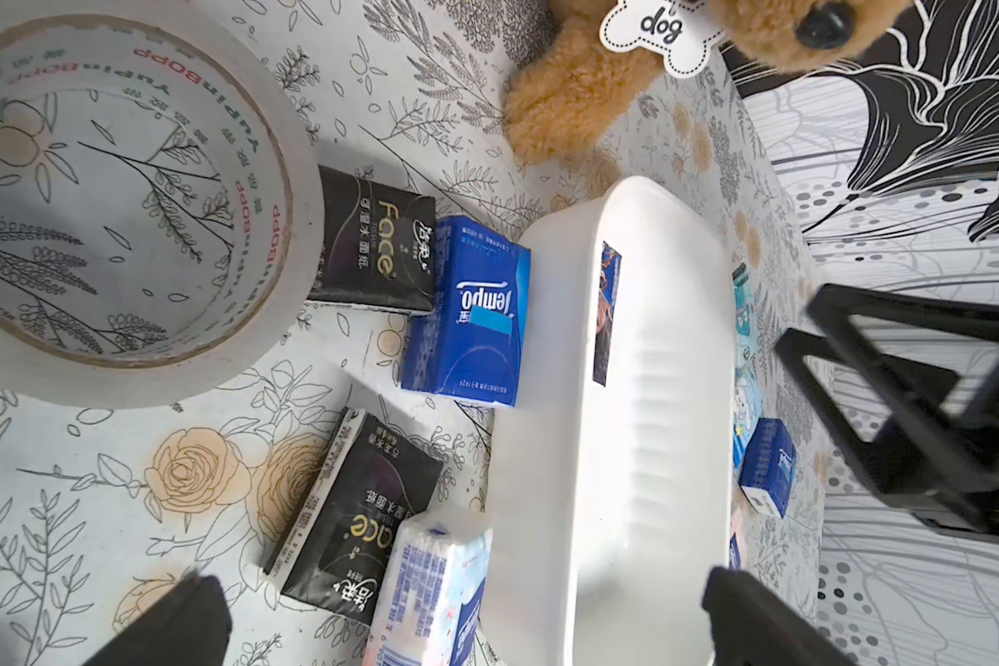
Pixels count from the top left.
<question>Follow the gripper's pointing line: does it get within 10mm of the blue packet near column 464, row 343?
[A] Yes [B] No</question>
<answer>B</answer>
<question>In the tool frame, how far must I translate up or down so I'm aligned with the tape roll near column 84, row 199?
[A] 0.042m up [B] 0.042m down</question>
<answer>A</answer>
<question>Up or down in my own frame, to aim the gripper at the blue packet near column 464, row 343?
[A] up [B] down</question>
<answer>B</answer>
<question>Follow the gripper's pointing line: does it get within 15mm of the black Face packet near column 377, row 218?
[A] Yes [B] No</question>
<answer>B</answer>
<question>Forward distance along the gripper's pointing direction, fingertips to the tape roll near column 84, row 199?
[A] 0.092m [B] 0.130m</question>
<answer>A</answer>
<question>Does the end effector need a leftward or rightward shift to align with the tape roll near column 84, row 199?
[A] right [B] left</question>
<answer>B</answer>
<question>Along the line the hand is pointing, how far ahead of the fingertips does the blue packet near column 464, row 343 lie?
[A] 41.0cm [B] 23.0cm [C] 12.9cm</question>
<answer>C</answer>
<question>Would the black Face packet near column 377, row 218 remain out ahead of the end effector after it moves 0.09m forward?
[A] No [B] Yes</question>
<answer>B</answer>
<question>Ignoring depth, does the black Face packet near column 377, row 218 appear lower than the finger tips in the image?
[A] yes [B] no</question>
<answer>B</answer>
